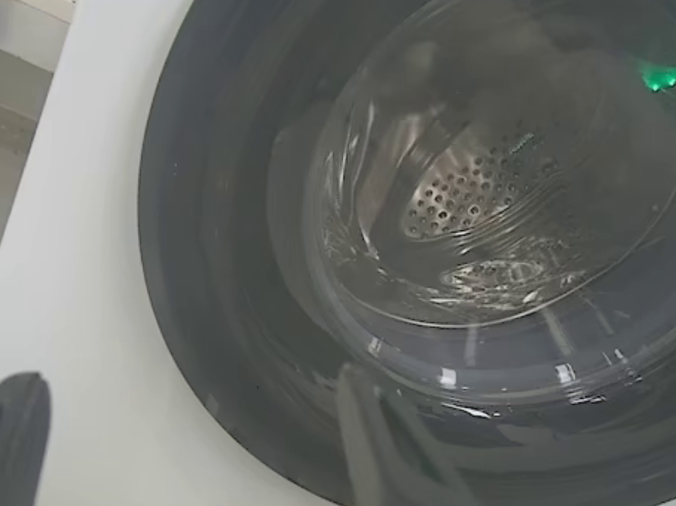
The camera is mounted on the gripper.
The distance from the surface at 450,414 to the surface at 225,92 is 27.5 cm.
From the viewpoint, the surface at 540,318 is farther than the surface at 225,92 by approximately 17.1 cm.
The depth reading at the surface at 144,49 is 37.5 cm.
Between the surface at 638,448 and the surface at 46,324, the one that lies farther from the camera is the surface at 638,448.
